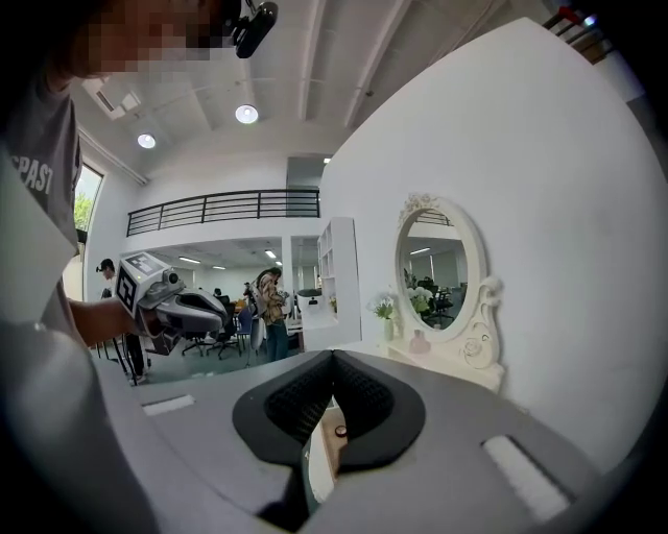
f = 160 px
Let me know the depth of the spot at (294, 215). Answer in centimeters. Approx. 379.0 centimeters
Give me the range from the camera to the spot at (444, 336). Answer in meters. Approx. 0.568 meters
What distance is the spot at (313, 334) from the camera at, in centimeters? Approx. 152.5 centimeters
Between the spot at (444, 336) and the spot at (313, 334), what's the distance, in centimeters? Approx. 123.6 centimeters
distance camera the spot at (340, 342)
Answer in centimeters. Approx. 157.0 centimeters
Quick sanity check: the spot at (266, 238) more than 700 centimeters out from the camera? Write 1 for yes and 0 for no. 0
